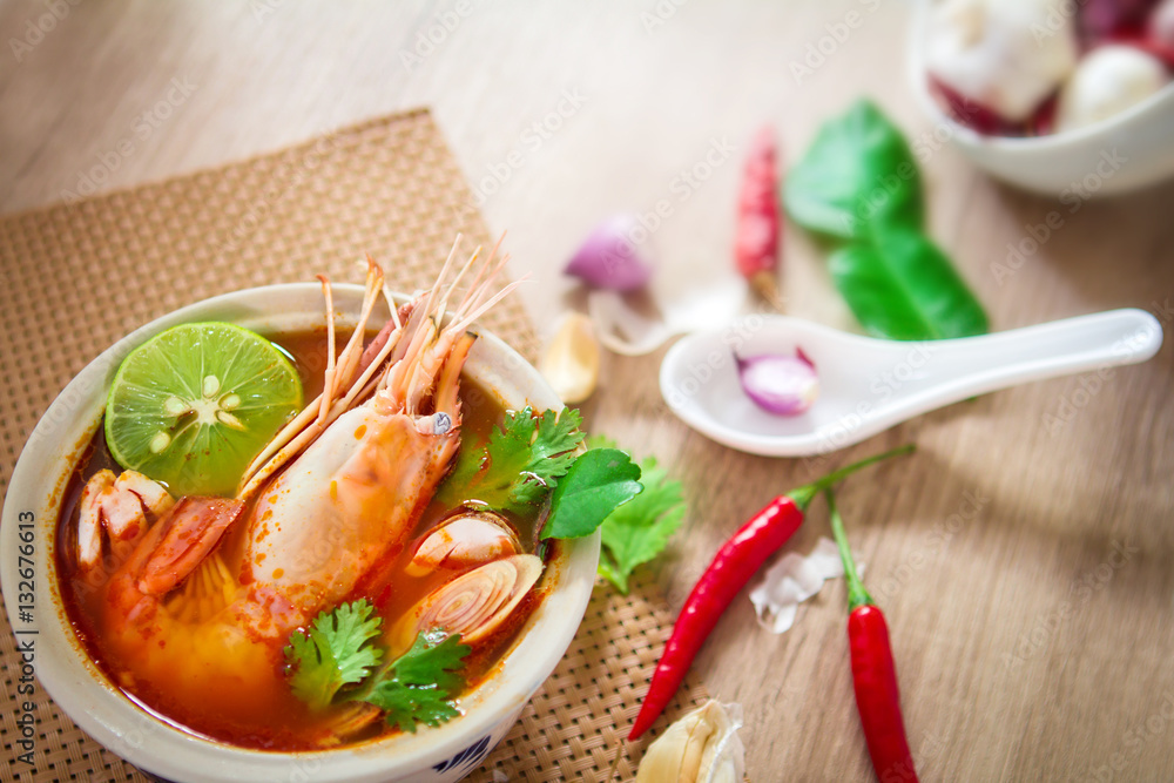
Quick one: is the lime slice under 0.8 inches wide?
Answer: No
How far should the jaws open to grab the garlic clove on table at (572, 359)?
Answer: About 0.6 inches
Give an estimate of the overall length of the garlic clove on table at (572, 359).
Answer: About 1.0 inches
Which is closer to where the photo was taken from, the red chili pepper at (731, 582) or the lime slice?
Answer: The lime slice
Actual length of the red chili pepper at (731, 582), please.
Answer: About 4.0 inches
